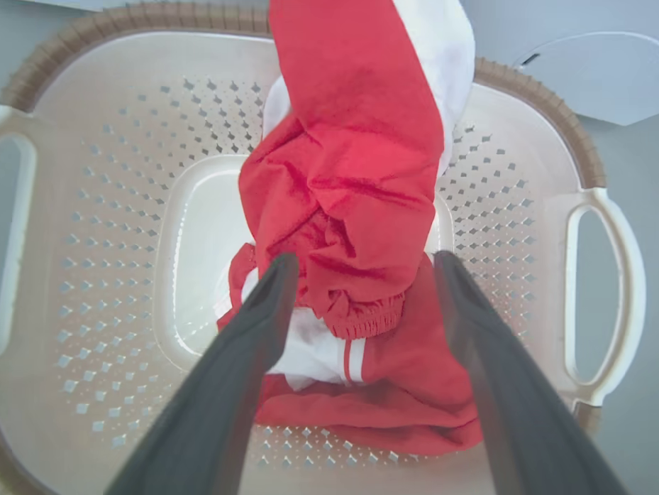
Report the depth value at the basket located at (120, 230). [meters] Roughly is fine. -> 0.23
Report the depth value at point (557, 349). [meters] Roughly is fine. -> 0.20
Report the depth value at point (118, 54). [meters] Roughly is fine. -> 0.17
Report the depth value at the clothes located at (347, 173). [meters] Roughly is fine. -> 0.17
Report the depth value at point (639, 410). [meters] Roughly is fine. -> 0.33
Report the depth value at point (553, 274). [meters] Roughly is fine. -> 0.21
